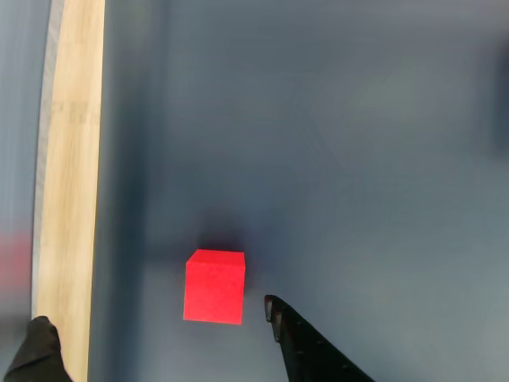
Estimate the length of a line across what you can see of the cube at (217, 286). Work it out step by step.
Actual size ≈ 3.2 cm
Edges: (185, 284), (243, 288)
Size in pixels = sqrt((243 - 185)^2 + (288 - 284)^2) = 58 px
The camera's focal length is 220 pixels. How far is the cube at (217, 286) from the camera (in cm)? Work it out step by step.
Distance from the camera = focal length * actual size / size in pixels = 220 * 3.2 / 58 = 12.1 cm
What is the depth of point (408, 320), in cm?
15.7
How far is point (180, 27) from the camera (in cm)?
14.7
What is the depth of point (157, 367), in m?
0.164
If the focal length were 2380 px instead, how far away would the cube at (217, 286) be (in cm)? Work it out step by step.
Distance from the camera = focal length * actual size / size in pixels = 2380 * 3.2 / 58 = 131.3 cm
